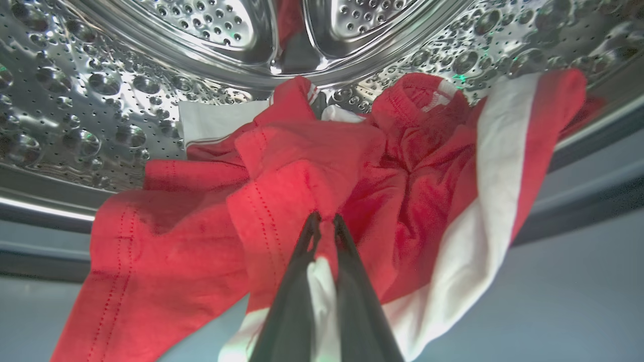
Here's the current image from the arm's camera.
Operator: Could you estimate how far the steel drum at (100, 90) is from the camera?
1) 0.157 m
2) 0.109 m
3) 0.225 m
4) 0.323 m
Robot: 3
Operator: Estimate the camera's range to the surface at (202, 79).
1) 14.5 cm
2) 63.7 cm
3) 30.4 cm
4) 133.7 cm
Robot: 3
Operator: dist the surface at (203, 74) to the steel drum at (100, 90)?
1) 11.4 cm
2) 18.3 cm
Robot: 1
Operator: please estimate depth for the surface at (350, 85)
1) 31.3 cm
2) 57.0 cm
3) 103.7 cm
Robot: 1
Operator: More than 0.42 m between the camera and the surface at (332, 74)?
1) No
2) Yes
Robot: 1
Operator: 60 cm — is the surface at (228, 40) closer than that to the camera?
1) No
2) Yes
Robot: 2
